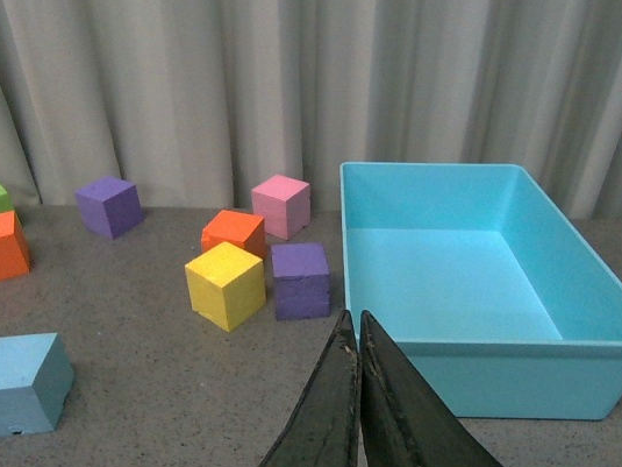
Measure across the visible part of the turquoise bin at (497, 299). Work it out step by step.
True size ≈ 38.5 cm
Edges: (355, 163), (611, 408)
Size in the image = √((611 - 355)² + (408 - 163)²) = 354 px
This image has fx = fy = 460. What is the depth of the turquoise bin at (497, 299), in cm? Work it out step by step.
Depth = focal length · true size / size in the image = 460 · 38.5 / 354 = 50.0 cm
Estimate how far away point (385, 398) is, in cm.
7.3
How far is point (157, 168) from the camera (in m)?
0.704
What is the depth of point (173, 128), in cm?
66.0
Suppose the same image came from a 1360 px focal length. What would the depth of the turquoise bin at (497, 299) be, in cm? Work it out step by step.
Depth = focal length · true size / size in the image = 1360 · 38.5 / 354 = 147.9 cm
